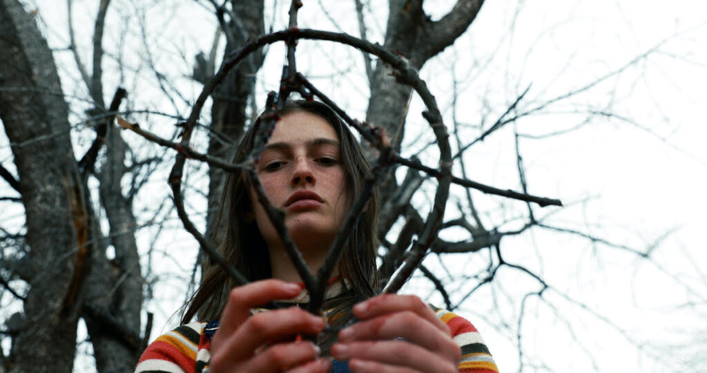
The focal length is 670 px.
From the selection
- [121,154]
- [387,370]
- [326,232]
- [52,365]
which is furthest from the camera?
[121,154]

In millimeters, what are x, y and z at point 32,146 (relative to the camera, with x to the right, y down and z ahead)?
(-1616, -203, 3373)

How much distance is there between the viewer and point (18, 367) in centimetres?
310

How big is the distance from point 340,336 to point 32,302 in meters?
2.87

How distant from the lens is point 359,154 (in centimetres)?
180

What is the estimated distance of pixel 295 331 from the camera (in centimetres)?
80

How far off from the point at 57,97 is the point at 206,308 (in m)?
2.04

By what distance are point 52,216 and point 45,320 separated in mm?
525

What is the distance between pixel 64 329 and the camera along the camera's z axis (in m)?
3.17

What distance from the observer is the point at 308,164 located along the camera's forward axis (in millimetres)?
1552

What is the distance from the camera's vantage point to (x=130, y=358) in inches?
140

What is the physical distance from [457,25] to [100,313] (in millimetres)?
2330

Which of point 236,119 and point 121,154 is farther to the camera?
point 121,154

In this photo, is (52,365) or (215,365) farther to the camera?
(52,365)

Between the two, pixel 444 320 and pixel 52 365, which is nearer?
pixel 444 320

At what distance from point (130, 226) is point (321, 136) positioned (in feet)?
8.86

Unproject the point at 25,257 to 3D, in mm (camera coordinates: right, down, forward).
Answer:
(-1786, 390, 3656)

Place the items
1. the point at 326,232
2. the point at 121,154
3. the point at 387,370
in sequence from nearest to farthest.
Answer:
the point at 387,370
the point at 326,232
the point at 121,154

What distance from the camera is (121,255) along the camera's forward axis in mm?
4070

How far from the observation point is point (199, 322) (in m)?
1.61

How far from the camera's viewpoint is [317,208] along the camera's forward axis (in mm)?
1482

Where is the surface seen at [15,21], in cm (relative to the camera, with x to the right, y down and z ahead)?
(-170, -83, 338)

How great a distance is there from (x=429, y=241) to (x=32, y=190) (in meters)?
3.06
